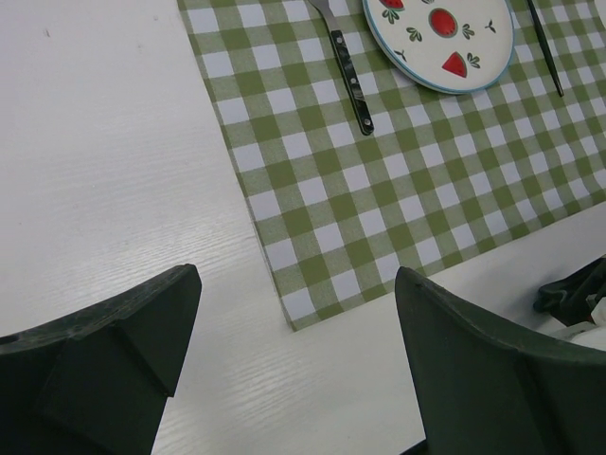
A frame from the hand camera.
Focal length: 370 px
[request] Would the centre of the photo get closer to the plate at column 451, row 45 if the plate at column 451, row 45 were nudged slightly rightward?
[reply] No.
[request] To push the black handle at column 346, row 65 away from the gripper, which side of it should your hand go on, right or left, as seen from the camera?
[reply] Left.
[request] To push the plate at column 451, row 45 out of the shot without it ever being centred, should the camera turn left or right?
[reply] Left.
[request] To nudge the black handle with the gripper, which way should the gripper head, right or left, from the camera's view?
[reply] Right.
